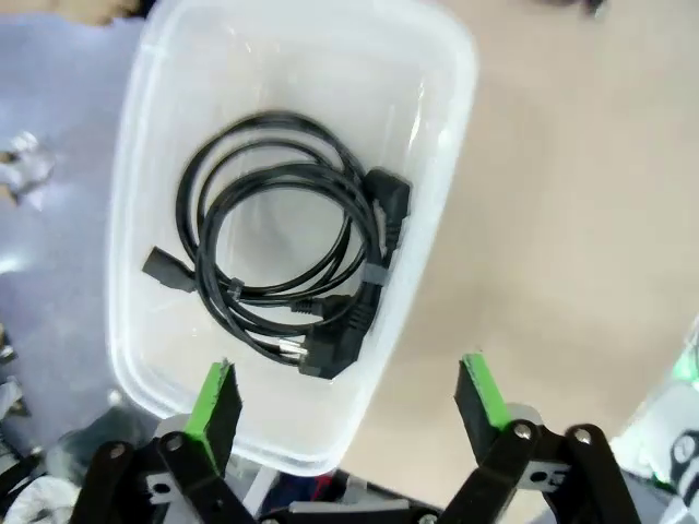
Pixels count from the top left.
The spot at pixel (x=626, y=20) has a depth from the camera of 23.5 centimeters.
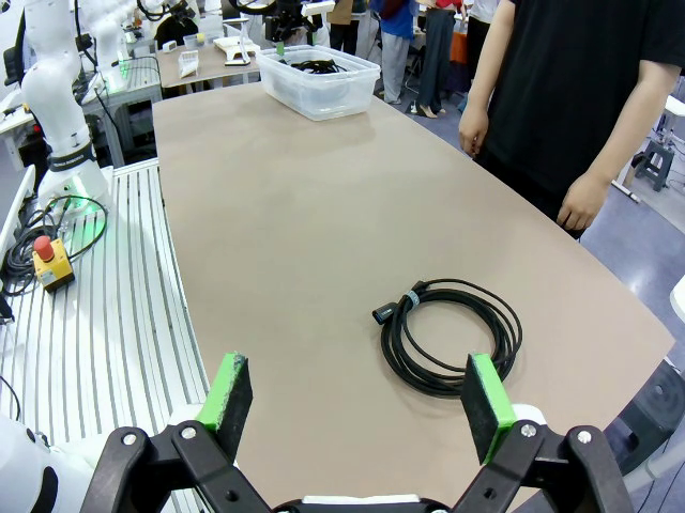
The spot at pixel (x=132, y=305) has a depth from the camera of 61.9 centimeters.
